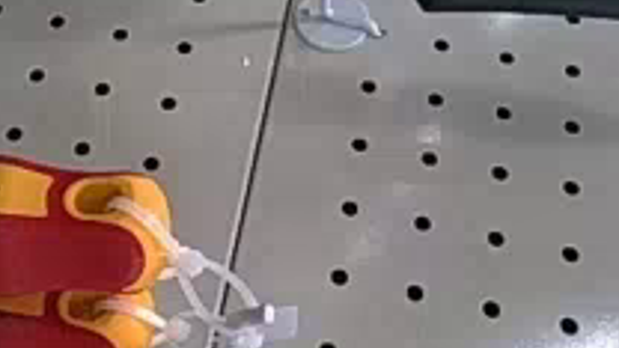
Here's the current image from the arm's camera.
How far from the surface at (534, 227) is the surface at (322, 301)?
9.2 centimeters
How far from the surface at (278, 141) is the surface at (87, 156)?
7.9 centimeters
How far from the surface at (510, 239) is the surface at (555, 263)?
1.9 centimeters
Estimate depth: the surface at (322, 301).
24.6 centimeters
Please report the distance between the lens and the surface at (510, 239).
27.1 centimeters
